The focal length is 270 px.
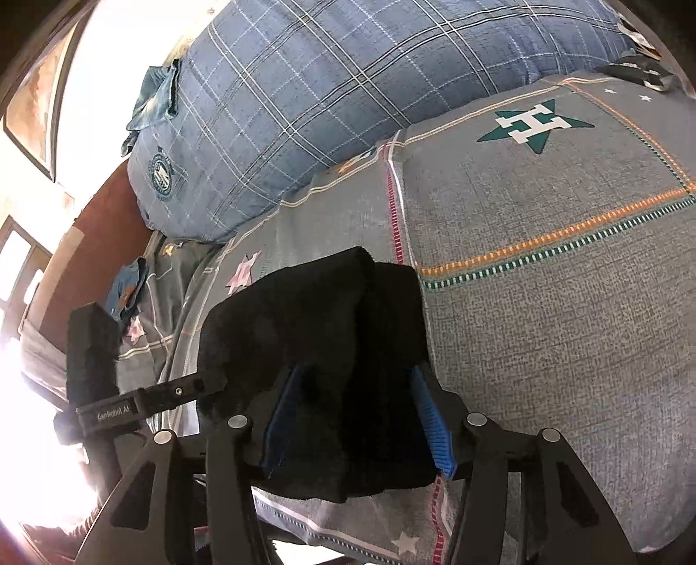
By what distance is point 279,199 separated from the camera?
1.678 feet

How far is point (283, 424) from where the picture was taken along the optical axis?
0.281 ft

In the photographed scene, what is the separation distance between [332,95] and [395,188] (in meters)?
0.253

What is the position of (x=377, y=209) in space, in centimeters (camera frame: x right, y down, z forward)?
(2.0, -8.0, 22.9)

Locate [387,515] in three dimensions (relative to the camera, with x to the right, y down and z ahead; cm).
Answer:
(1.9, 12.3, 11.6)

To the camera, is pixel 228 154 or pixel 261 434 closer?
pixel 261 434

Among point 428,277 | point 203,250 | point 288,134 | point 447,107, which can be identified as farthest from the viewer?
point 203,250

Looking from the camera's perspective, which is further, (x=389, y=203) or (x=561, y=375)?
(x=389, y=203)

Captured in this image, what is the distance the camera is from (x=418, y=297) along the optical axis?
0.491ft

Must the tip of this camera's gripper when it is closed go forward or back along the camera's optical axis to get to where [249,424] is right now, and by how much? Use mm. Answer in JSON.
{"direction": "back", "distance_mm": 55}

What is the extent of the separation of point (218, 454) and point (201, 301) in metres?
0.508

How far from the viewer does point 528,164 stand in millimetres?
144

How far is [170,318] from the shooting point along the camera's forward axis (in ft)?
1.785

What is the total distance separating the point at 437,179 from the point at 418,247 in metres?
0.070

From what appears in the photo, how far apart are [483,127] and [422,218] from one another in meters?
0.126

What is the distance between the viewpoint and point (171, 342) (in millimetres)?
518

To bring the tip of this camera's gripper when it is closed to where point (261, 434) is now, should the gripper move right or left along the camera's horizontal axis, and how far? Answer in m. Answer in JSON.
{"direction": "left", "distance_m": 0.030}

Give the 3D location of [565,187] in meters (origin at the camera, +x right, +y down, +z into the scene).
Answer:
(0.132, -0.070, 0.118)

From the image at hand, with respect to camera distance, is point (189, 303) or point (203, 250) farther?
point (203, 250)

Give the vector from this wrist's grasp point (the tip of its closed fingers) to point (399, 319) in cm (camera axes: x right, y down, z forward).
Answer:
(2.3, -2.6, 1.0)

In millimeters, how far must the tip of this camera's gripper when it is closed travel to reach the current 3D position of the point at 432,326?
50

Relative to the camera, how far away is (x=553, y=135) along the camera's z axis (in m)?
0.138

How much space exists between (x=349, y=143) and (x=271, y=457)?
1.481 ft

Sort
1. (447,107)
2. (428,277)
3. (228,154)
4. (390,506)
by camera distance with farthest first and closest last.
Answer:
1. (228,154)
2. (447,107)
3. (428,277)
4. (390,506)

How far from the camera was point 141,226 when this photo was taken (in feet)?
2.373

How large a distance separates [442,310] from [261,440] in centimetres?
11.4

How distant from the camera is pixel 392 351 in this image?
0.422 ft
